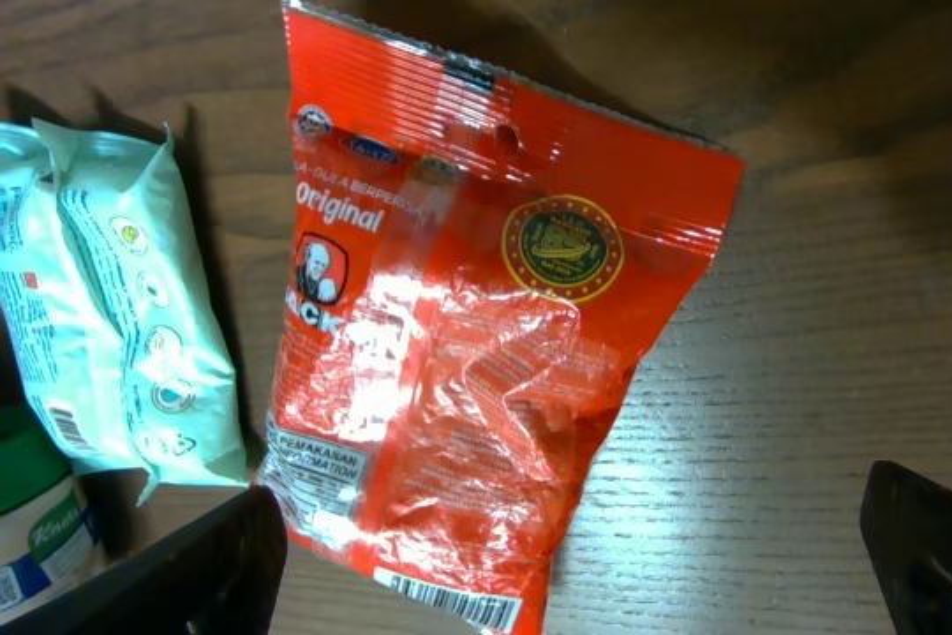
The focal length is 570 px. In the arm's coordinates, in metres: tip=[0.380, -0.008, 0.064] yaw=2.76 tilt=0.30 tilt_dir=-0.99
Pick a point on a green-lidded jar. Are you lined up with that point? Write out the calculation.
Green-lidded jar: at (53, 556)
Where the gripper would land: (613, 394)
Error right in the picture ≈ -0.208 m
Error up in the picture ≈ -0.085 m
Picture right, in the arm's axes = (cos(yaw), sin(yaw)) = (cos(2.76), sin(2.76)) = (-0.928, 0.372)
Picture up, in the arm's axes = (-sin(yaw), cos(yaw)) = (-0.372, -0.928)
Move = error right × picture right + error up × picture up = -0.208 × (-0.928, 0.372) + (-0.085) × (-0.372, -0.928) = (0.225, 0.002) m
Goal = tip + move = (0.380, -0.008) + (0.225, 0.002) = (0.605, -0.006) m
Length of the move = √(0.225² + 0.002²) = 0.225 m
Lined up (within 0.02 m)? 0.225 ≥ 0.02, so no
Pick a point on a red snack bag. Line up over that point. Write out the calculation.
Red snack bag: at (515, 217)
Where the gripper would land: (613, 394)
Error right in the picture ≈ -0.024 m
Error up in the picture ≈ 0.045 m
Picture right, in the arm's axes = (cos(yaw), sin(yaw)) = (cos(2.76), sin(2.76)) = (-0.928, 0.372)
Picture up, in the arm's axes = (-sin(yaw), cos(yaw)) = (-0.372, -0.928)
Move = error right × picture right + error up × picture up = -0.024 × (-0.928, 0.372) + 0.045 × (-0.372, -0.928) = (0.006, -0.051) m
Goal = tip + move = (0.380, -0.008) + (0.006, -0.051) = (0.386, -0.059) m
Length of the move = √(0.006² + (-0.051)²) = 0.051 m
Lined up to begin with (within 0.02 m)? 0.051 ≥ 0.02, so no
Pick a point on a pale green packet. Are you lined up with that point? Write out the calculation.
Pale green packet: at (127, 373)
Where the gripper would land: (613, 394)
Error right in the picture ≈ -0.163 m
Error up in the picture ≈ -0.009 m (measured parallel to the ground, though from here the point appears above the landing spot)
Picture right, in the arm's axes = (cos(yaw), sin(yaw)) = (cos(2.76), sin(2.76)) = (-0.928, 0.372)
Picture up, in the arm's axes = (-sin(yaw), cos(yaw)) = (-0.372, -0.928)
Move = error right × picture right + error up × picture up = -0.163 × (-0.928, 0.372) + (-0.009) × (-0.372, -0.928) = (0.155, -0.052) m
Goal = tip + move = (0.380, -0.008) + (0.155, -0.052) = (0.535, -0.060) m
Length of the move = √(0.155² + (-0.052)²) = 0.163 m
Lined up (within 0.02 m)? 0.163 ≥ 0.02, so no
